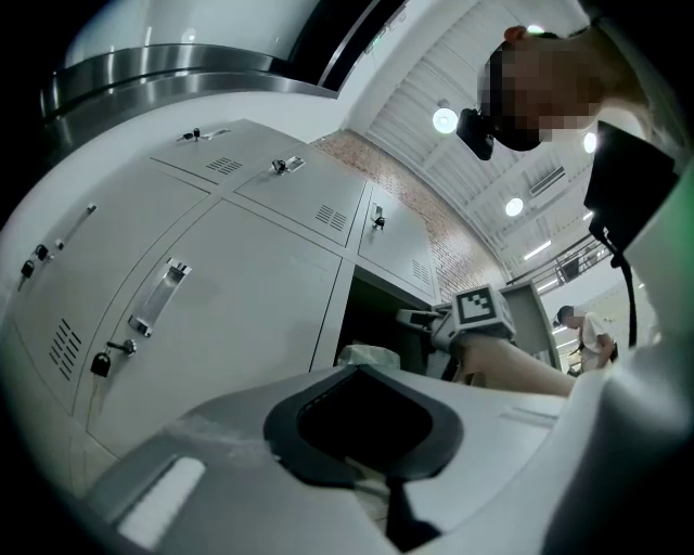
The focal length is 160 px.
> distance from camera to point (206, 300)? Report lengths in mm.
Close to 167 millimeters.
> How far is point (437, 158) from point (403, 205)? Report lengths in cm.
approx 406.3 centimeters
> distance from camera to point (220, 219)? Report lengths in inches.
It's 8.8 inches away.
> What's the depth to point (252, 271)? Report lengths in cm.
I'd say 21.6 centimeters.
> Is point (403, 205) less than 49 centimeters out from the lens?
Nope
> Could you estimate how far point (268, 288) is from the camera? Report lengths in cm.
21.7 centimeters from the camera.
